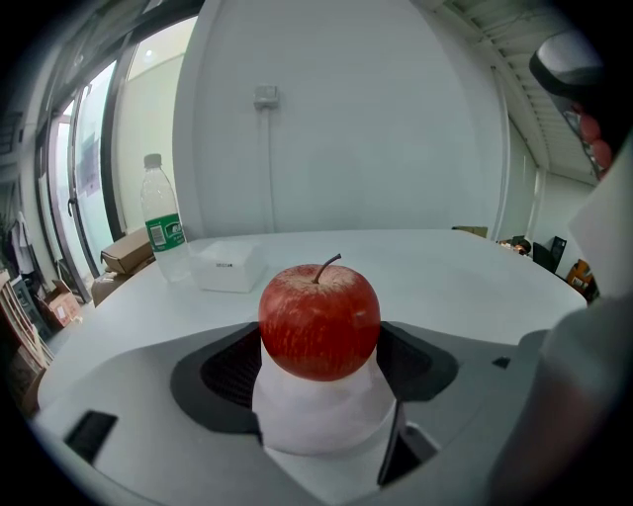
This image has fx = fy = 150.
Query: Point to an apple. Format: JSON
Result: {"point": [319, 321]}
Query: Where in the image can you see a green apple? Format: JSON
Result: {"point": null}
